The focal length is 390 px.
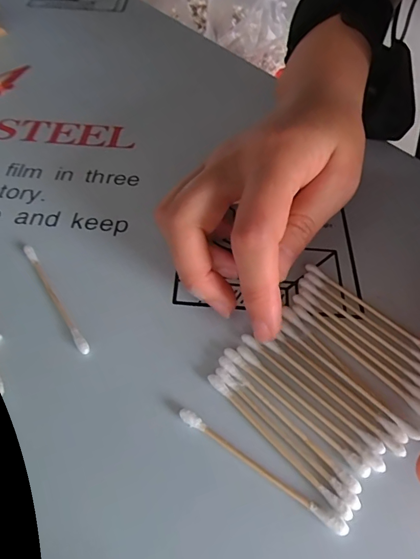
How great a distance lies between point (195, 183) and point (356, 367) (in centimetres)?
10.7

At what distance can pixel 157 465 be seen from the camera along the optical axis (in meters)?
0.151

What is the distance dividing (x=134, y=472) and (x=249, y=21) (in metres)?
0.741

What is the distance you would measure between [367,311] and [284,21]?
27.85 inches

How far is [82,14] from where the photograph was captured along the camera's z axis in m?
0.372

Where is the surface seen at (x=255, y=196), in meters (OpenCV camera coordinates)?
(0.018, -0.034, 0.159)

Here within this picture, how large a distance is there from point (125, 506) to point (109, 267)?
0.107m

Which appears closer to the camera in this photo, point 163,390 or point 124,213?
point 163,390

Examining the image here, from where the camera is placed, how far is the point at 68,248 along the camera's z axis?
0.207 metres

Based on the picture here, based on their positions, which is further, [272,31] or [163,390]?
[272,31]

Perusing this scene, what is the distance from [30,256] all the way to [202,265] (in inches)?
3.68

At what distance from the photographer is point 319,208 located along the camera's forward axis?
0.178m

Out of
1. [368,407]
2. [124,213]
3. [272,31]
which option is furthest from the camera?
[272,31]

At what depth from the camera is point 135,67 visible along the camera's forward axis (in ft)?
1.105

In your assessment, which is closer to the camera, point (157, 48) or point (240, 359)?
point (240, 359)

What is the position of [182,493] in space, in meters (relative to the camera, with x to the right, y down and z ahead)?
(-0.010, 0.080, 0.147)

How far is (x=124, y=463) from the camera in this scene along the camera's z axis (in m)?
0.151

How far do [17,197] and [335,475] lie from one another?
0.704 feet

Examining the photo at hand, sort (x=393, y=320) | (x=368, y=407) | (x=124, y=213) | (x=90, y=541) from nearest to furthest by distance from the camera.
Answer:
(x=90, y=541) → (x=368, y=407) → (x=393, y=320) → (x=124, y=213)

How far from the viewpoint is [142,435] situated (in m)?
0.156

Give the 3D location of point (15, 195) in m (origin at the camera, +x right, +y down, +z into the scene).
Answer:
(-0.113, -0.049, 0.228)

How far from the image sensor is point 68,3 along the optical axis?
38.1 centimetres

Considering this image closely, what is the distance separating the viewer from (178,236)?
16.6 cm
